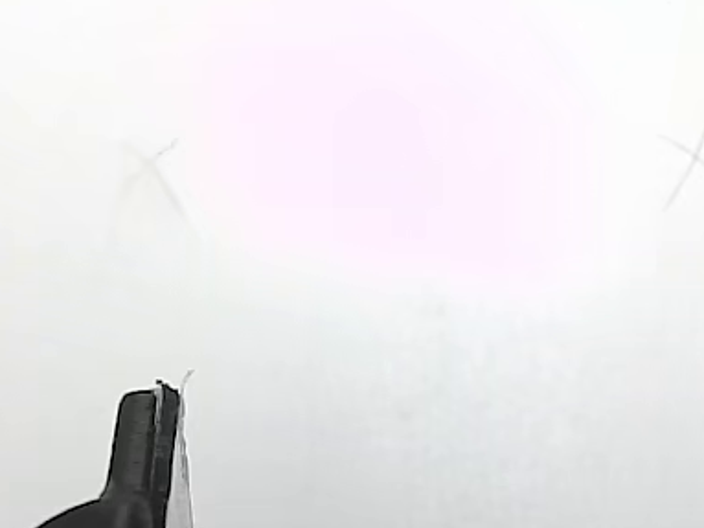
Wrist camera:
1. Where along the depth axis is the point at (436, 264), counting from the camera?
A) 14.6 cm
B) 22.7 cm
B
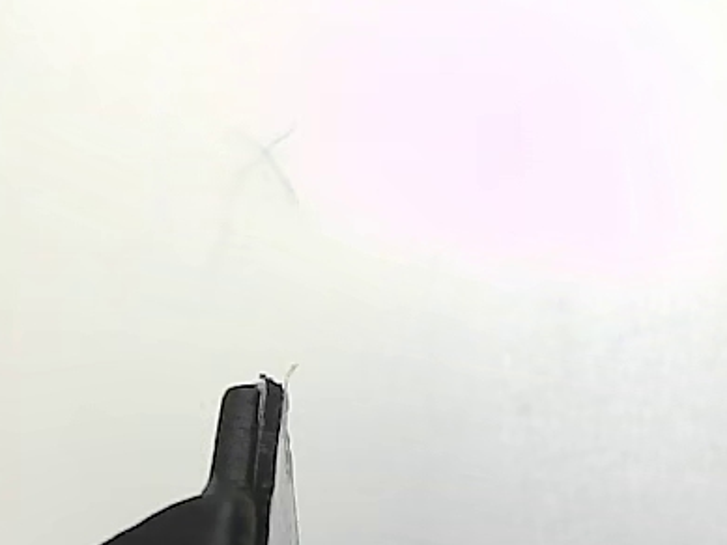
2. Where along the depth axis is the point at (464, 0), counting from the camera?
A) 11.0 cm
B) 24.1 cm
B
